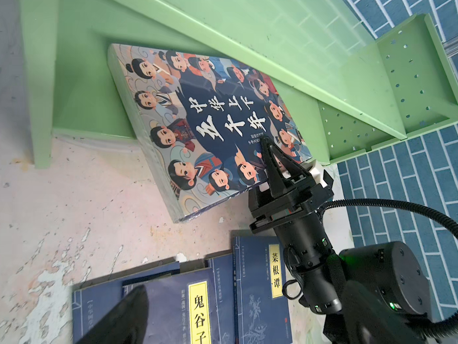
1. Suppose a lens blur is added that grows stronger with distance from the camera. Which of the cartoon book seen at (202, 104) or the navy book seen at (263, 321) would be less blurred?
the cartoon book
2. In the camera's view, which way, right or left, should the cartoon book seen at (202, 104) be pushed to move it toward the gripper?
right
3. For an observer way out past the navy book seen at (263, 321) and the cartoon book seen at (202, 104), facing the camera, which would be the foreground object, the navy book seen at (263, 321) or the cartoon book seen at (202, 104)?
the navy book
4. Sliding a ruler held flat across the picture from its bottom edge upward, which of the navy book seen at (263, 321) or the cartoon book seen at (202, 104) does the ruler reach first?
the navy book
